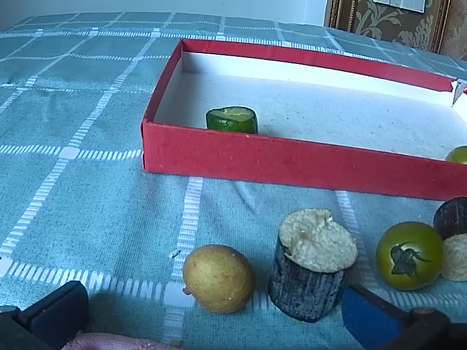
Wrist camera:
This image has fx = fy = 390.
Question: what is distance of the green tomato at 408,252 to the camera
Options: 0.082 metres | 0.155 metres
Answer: 0.155 metres

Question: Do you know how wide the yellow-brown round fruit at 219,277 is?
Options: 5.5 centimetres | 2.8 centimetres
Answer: 2.8 centimetres

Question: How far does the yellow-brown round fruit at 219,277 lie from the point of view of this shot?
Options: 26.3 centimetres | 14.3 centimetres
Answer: 14.3 centimetres

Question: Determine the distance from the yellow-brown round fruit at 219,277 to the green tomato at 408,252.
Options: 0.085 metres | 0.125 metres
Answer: 0.085 metres

